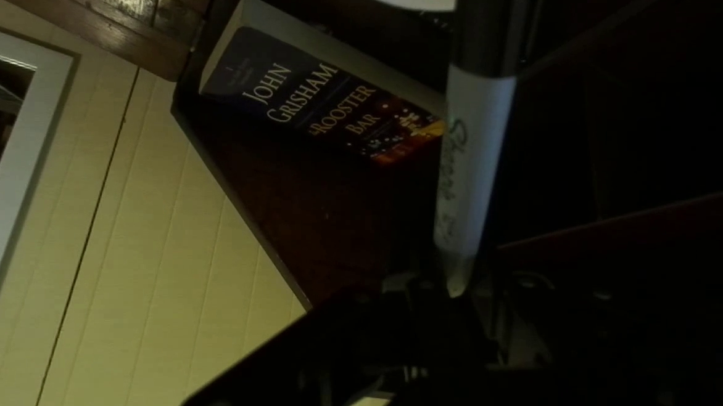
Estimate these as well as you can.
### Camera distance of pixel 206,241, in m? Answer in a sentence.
Pixel 206,241 has a depth from the camera of 0.802 meters.

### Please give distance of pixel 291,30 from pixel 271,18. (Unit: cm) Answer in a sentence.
The segment joining pixel 291,30 and pixel 271,18 has a length of 1.5 centimeters.

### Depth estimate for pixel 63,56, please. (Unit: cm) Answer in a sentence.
Along the camera's viewing axis, pixel 63,56 is 77.0 centimeters out.

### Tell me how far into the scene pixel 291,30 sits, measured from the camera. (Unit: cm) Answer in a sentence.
Pixel 291,30 is at a depth of 32.3 centimeters.

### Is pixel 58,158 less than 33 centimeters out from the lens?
no

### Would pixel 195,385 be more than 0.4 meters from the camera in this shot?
yes

